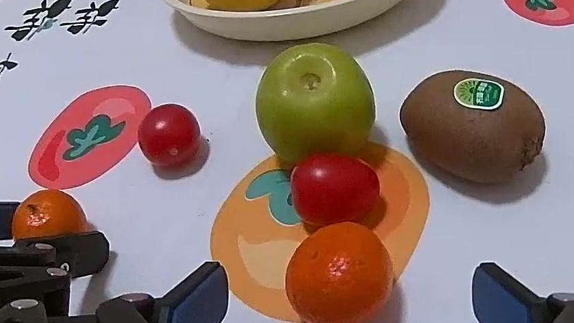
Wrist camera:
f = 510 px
- Which way, left or right, is the wrong direction to pan the camera to centre the kiwi?
- left
- If motion from the green apple's position to the kiwi's position continued one more equal step, would it end up to the left or right of the kiwi?
- right
